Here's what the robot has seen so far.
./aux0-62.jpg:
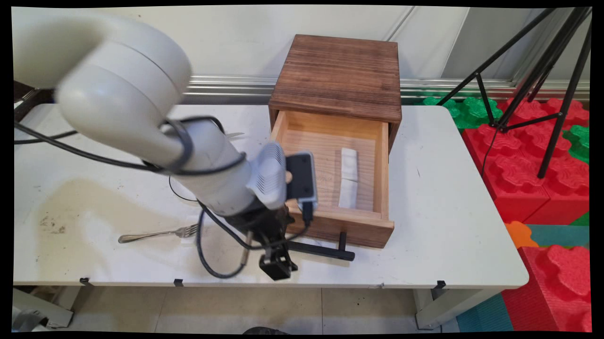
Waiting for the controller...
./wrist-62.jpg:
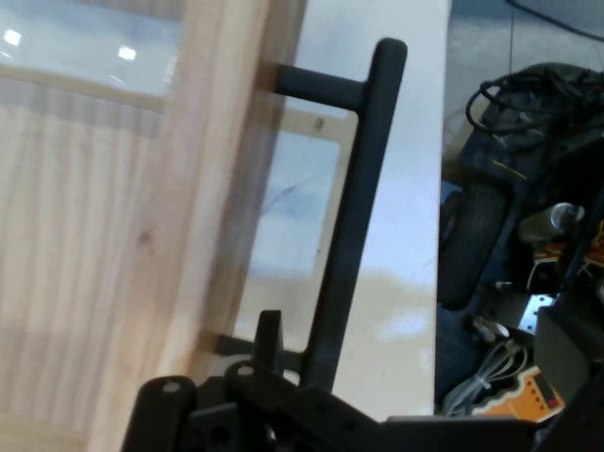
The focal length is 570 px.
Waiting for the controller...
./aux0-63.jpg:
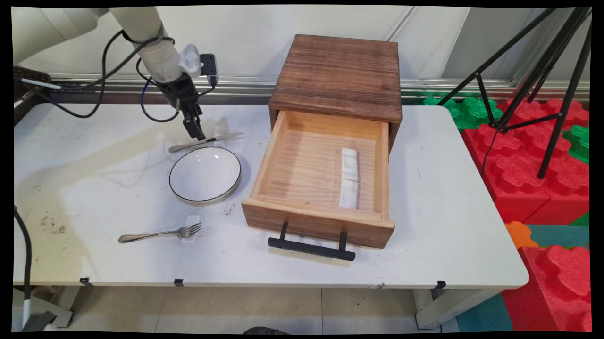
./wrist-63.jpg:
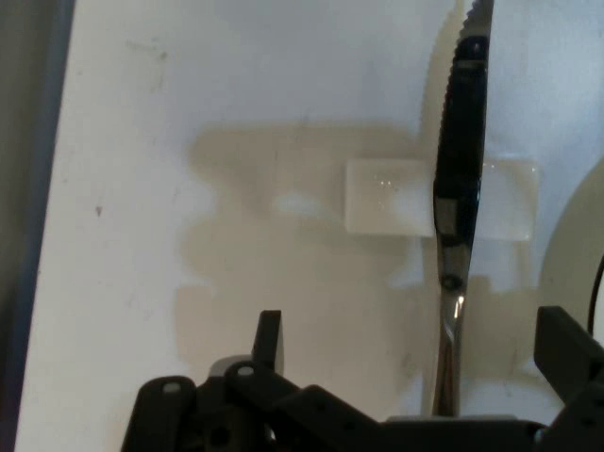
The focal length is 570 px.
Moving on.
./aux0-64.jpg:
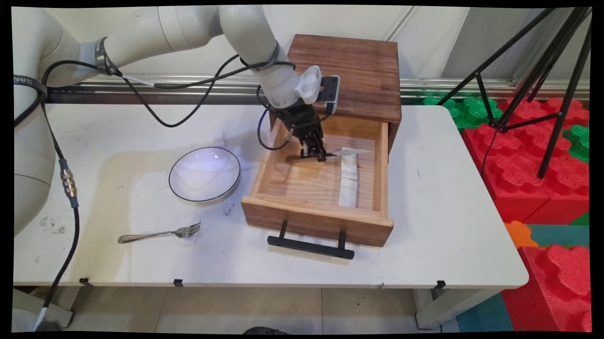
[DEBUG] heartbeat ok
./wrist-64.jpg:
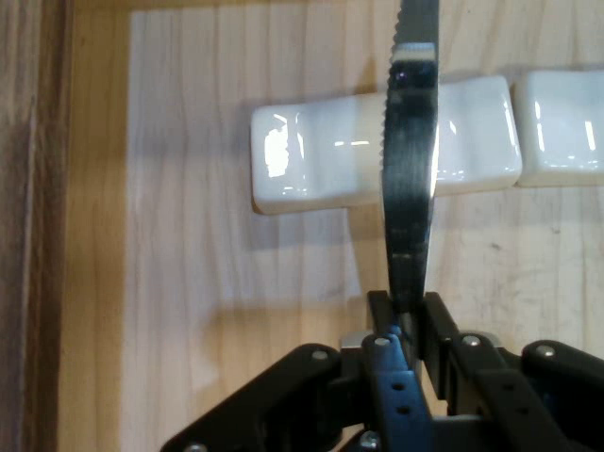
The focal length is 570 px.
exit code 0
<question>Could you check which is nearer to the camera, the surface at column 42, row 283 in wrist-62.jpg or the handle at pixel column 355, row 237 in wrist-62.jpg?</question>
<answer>The handle at pixel column 355, row 237 in wrist-62.jpg</answer>
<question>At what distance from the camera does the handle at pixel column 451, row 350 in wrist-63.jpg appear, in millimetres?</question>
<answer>241 mm</answer>
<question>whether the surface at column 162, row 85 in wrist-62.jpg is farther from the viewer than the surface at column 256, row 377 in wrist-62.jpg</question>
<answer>Yep</answer>
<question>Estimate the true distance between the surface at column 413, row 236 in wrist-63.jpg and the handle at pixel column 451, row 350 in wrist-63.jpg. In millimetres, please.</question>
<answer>52 mm</answer>
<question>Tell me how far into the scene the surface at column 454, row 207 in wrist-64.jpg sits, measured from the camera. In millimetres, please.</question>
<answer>258 mm</answer>
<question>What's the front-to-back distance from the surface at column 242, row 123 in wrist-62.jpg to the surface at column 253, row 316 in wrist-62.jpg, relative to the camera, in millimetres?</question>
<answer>102 mm</answer>
